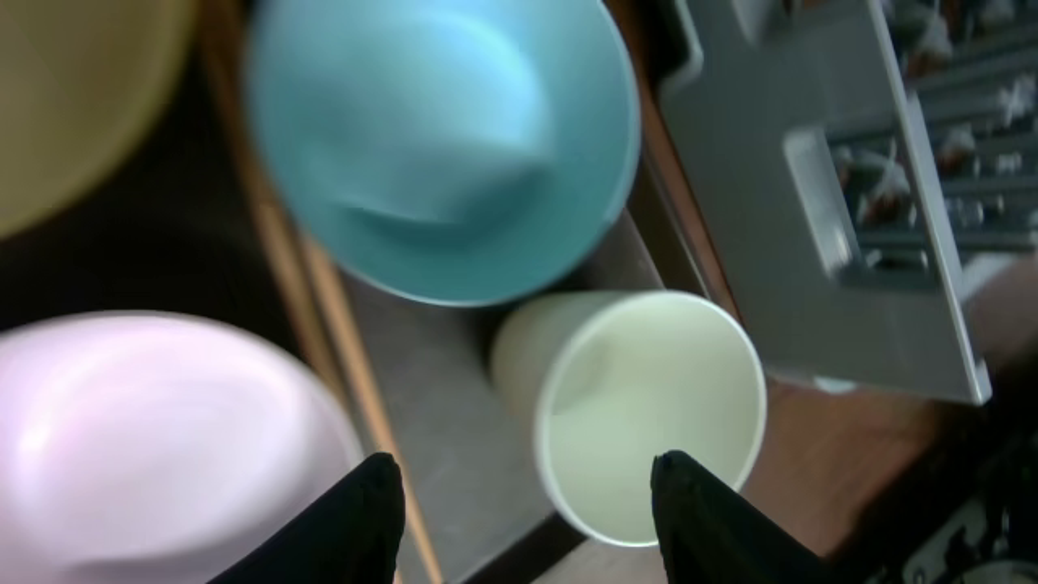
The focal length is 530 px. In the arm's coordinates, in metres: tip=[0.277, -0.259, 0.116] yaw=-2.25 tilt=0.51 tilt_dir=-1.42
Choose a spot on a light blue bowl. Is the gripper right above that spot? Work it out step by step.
Light blue bowl: at (445, 107)
Spot straight below the gripper: (413, 351)
Offset right in the image ≈ 0.013 m
Offset up in the image ≈ 0.094 m
Image right, in the arm's axes = (cos(yaw), sin(yaw)) = (cos(-2.25), sin(-2.25)) = (-0.628, -0.778)
Image up, in the arm's axes = (-sin(yaw), cos(yaw)) = (0.778, -0.628)
Move = offset right × image right + offset up × image up = 0.013 × (-0.628, -0.778) + 0.094 × (0.778, -0.628) = (0.065, -0.069) m
Goal = tip + move = (0.277, -0.259) + (0.065, -0.069) = (0.342, -0.328) m
Length of the move = √(0.065² + (-0.069)²) = 0.095 m
Lined up (within 0.02 m)? 0.095 ≥ 0.02, so no
